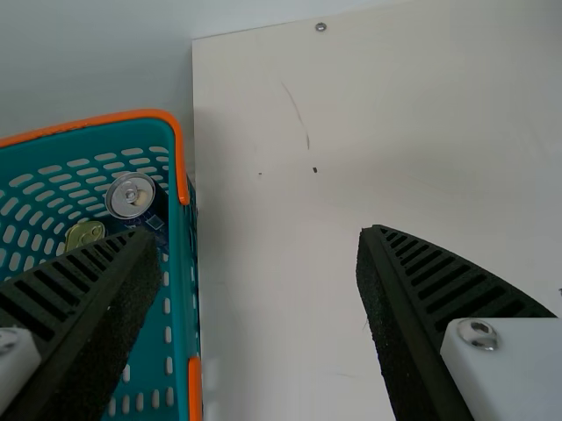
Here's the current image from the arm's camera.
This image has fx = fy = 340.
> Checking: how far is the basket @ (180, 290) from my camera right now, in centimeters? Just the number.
25.9
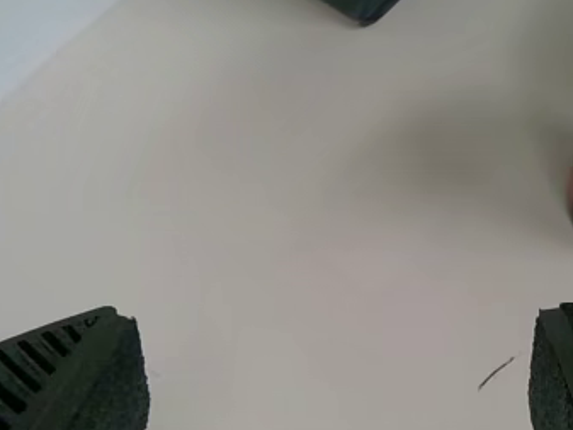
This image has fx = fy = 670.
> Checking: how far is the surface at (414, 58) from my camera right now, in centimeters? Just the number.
38.3
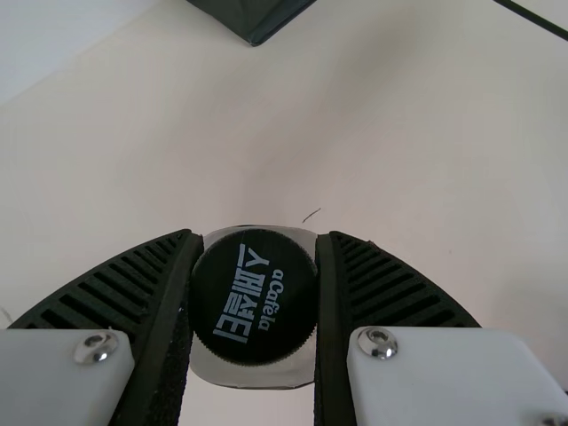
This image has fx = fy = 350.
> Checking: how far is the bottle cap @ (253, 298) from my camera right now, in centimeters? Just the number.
9.7
